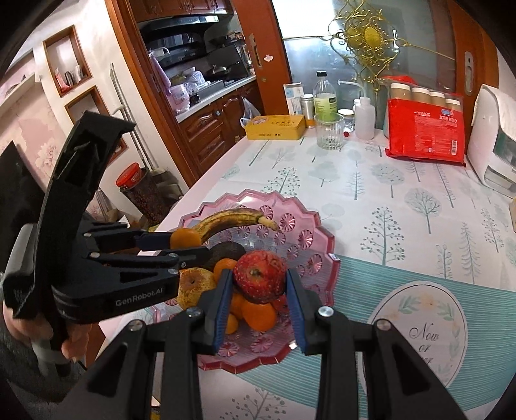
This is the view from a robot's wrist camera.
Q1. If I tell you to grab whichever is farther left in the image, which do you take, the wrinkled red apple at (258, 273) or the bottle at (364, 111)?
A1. the wrinkled red apple

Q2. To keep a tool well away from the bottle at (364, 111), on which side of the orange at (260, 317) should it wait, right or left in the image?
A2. left

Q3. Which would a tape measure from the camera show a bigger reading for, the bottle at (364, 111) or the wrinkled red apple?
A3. the bottle

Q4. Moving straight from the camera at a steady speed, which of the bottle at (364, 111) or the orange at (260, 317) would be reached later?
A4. the bottle

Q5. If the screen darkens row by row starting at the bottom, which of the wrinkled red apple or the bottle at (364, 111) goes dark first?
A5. the wrinkled red apple

